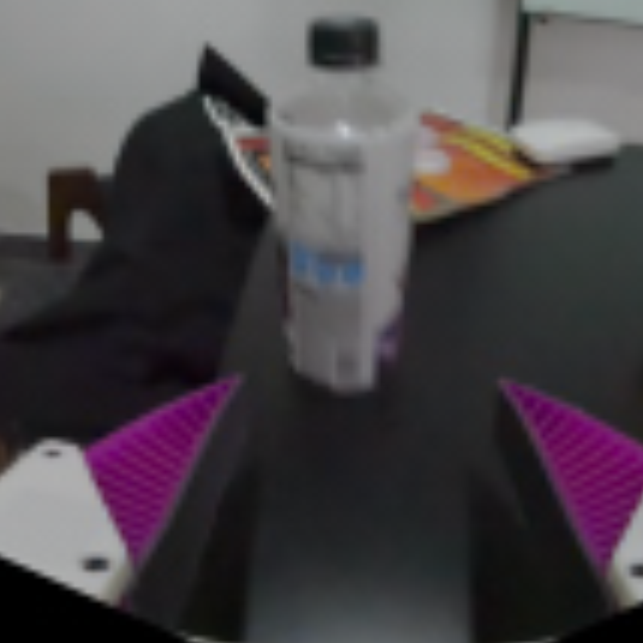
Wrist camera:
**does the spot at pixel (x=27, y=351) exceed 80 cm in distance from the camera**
no

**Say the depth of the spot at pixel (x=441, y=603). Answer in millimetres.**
196 mm

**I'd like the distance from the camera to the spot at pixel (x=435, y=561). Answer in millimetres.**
212 mm

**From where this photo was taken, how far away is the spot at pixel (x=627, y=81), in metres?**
1.091 m

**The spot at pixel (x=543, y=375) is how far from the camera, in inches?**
11.4 in

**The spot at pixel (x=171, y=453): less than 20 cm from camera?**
yes

